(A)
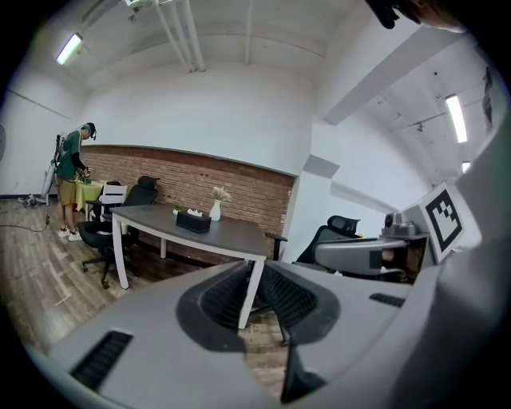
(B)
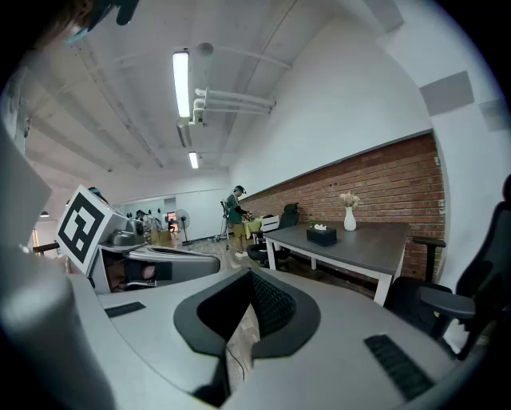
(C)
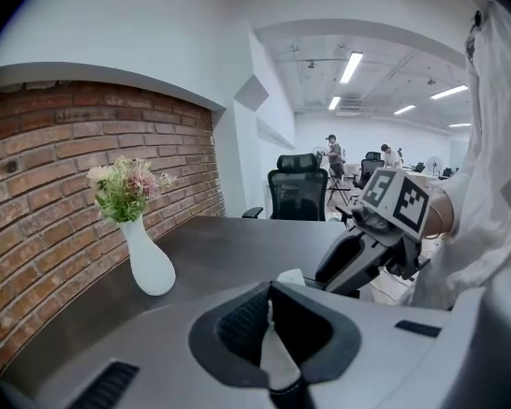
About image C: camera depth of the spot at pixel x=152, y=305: 0.8 ft
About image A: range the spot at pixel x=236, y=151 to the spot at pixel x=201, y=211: 2.7 ft
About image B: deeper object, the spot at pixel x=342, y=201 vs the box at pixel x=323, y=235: the spot at pixel x=342, y=201
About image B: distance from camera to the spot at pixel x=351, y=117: 2.6 ft
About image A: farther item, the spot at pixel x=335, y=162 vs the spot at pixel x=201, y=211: the spot at pixel x=201, y=211
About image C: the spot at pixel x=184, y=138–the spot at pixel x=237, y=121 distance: 1.3 ft
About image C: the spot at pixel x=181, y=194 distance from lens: 2.5 ft
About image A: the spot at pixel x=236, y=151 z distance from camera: 4.2 ft
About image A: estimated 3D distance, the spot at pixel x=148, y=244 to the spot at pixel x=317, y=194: 7.8 ft
